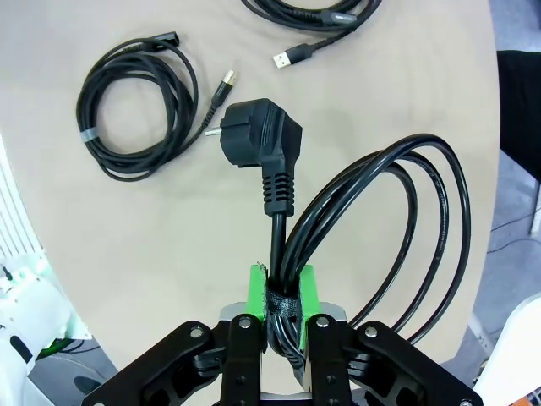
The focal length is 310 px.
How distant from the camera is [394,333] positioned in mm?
96

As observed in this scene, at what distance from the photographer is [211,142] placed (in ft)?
0.945

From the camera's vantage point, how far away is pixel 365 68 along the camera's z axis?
0.261 metres

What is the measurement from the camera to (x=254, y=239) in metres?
0.333

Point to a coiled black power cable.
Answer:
[410,226]

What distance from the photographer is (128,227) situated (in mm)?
323

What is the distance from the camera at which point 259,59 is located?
25.7cm

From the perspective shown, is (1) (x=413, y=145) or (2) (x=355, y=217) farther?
(2) (x=355, y=217)

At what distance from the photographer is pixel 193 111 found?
0.871ft

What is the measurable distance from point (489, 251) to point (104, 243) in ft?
5.907

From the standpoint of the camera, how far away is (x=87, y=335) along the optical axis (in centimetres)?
57.7

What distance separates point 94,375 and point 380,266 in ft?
7.388

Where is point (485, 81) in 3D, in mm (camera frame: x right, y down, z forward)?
(240, -145, 261)

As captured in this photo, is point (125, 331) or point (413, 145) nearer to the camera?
point (413, 145)

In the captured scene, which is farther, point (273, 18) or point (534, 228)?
point (534, 228)

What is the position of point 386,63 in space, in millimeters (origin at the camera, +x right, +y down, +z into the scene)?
(111, -142, 258)

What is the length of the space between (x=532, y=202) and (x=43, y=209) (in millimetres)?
2046

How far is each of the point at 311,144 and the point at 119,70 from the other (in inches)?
7.89
